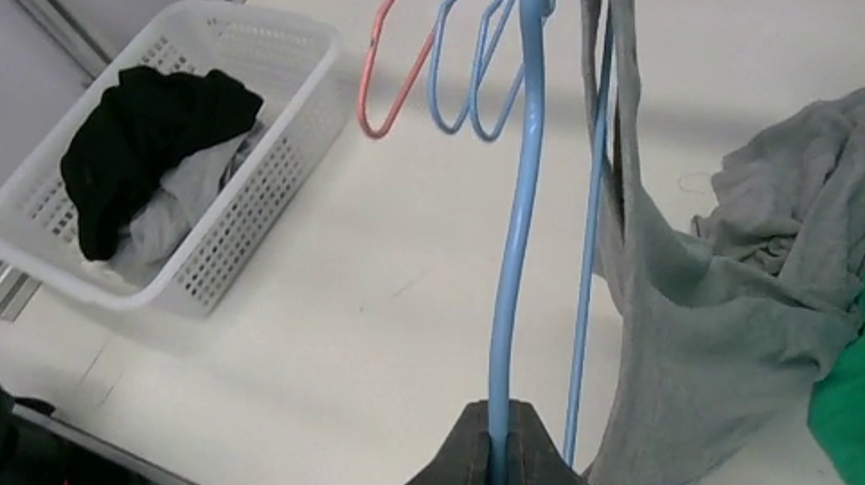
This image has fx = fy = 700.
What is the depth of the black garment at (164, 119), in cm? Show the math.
Real span ≈ 18.8 cm
Edge pixels: (73, 203), (218, 71)
Span in pixels = √((218 - 73)² + (203 - 71)²) = 196 px
Distance = focal length × real span / span in pixels = 700 × 18.8 / 196 = 67.1 cm
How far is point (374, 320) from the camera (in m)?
0.654
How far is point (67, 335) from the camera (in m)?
0.735
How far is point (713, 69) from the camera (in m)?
0.704
